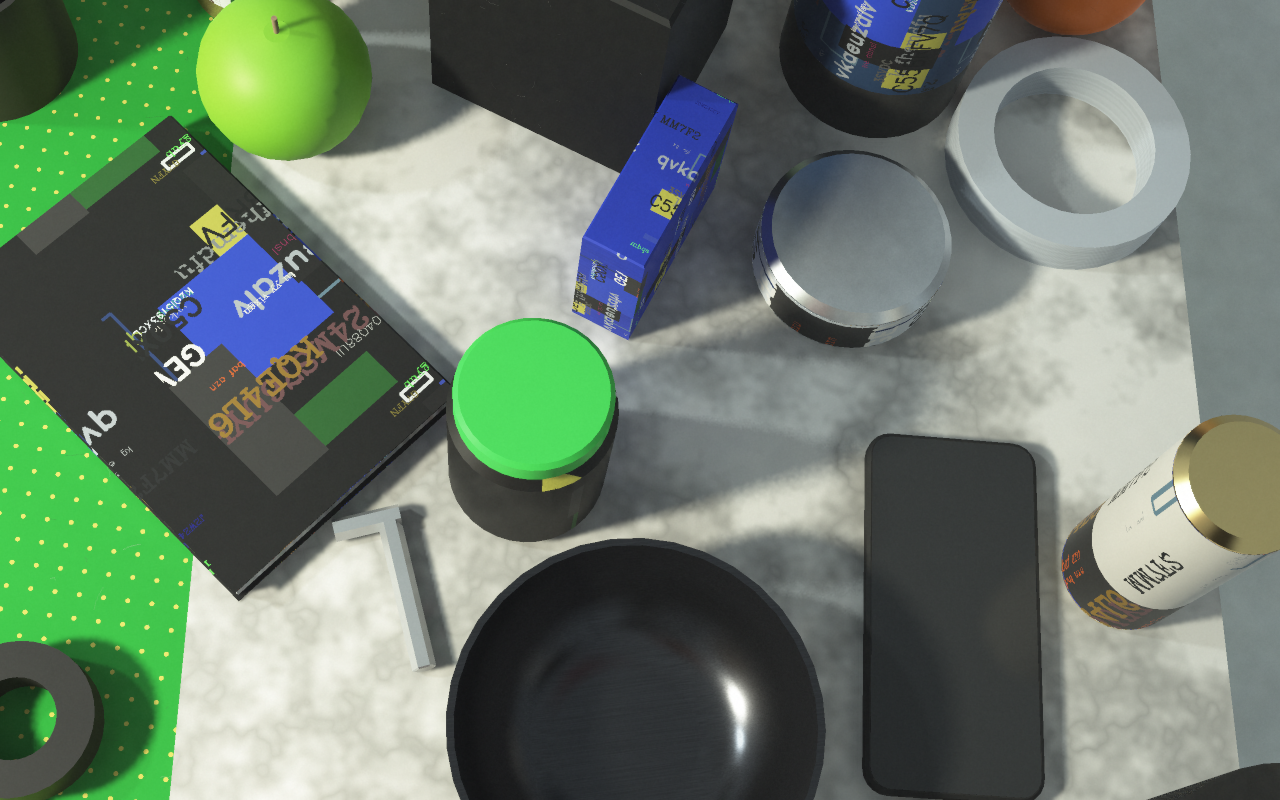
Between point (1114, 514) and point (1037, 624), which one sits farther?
point (1037, 624)

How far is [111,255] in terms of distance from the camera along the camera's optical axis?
73.4 cm

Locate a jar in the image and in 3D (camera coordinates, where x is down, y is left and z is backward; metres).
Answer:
(530, 429), at (0.011, 0.041, -0.636)

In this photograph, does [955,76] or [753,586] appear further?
[955,76]

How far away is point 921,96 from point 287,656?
371 millimetres

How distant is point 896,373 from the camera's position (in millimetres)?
765

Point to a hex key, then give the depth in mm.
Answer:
[398,576], 704 mm

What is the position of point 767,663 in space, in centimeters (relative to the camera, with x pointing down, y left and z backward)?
(10.6, -5.1, -68.9)

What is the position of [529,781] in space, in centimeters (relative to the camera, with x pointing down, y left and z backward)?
(15.2, 4.4, -68.1)

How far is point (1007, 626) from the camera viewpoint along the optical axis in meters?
0.721

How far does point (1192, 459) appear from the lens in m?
0.618

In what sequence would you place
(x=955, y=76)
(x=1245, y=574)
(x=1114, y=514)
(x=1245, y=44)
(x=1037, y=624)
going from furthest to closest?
(x=1245, y=44) > (x=1245, y=574) > (x=955, y=76) > (x=1037, y=624) > (x=1114, y=514)

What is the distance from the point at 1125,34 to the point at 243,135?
426 mm

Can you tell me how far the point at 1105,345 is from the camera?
0.779 m

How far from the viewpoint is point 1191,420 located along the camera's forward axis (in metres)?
0.770

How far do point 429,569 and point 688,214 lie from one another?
0.188 m

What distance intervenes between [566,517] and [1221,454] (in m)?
0.254

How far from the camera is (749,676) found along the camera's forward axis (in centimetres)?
69.5

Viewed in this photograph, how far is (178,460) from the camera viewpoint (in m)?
0.706
